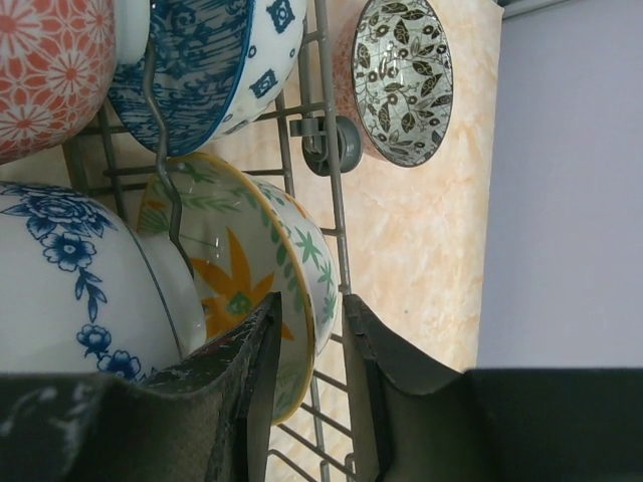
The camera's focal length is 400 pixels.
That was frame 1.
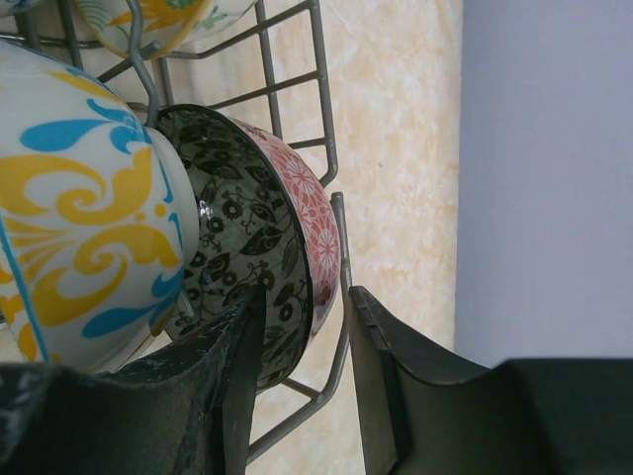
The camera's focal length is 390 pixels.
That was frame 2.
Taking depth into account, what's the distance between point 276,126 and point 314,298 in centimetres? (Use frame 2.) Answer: Looks like 13.3 cm.
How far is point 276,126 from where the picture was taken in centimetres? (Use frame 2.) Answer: Maybe 22.5 cm.
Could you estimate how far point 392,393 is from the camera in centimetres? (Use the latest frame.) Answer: Depth: 7.2 cm.
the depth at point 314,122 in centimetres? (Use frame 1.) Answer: Around 18.2 cm.
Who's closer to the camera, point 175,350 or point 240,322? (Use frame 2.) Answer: Point 175,350.
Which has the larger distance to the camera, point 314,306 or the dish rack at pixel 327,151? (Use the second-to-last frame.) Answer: The dish rack at pixel 327,151 is deeper.
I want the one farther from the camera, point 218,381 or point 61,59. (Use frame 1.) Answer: My answer is point 61,59.
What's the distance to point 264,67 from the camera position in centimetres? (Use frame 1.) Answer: Approximately 12.8 cm.
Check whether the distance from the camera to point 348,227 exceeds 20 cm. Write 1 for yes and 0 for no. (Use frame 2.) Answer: 1
